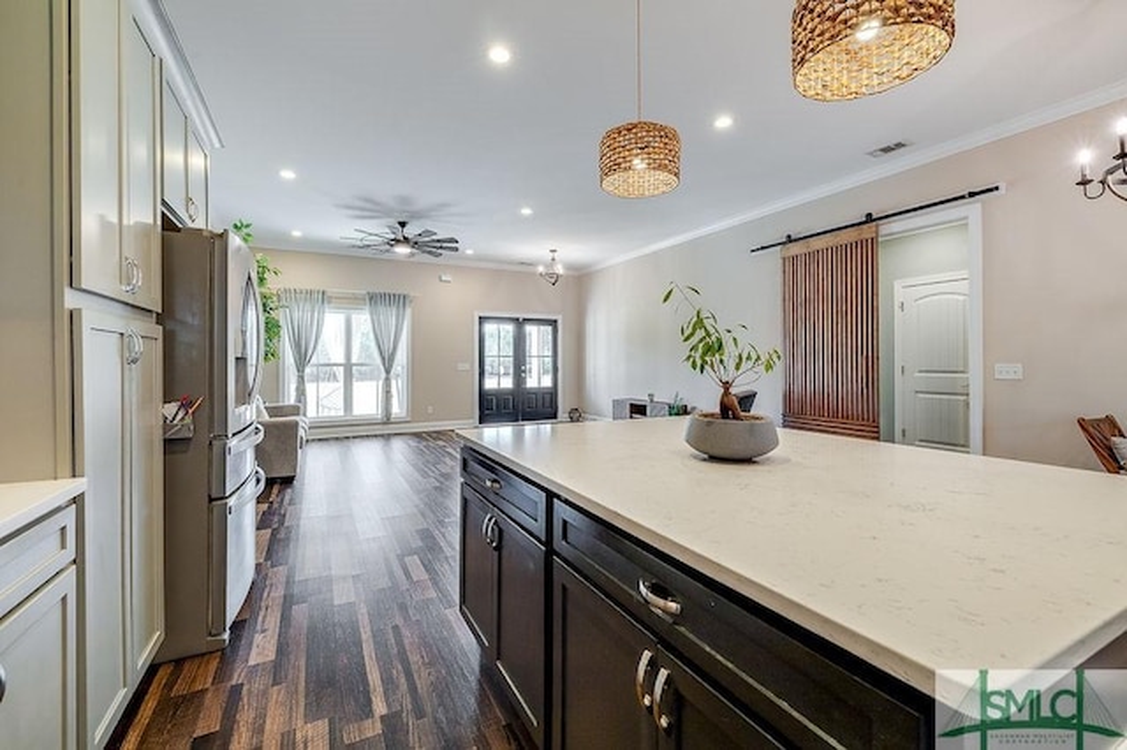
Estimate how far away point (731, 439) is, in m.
1.50
